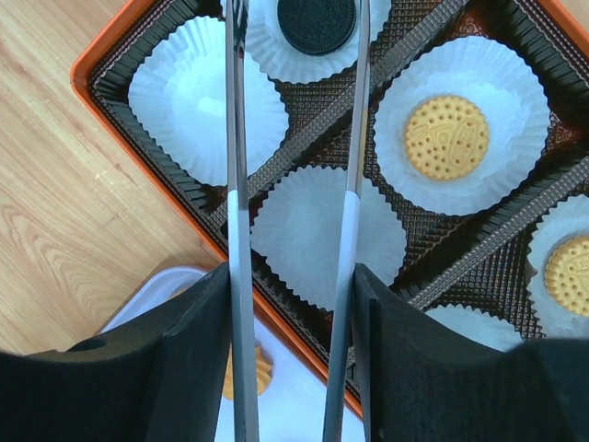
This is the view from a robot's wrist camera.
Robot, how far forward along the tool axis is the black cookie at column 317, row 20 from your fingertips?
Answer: 15.2 cm
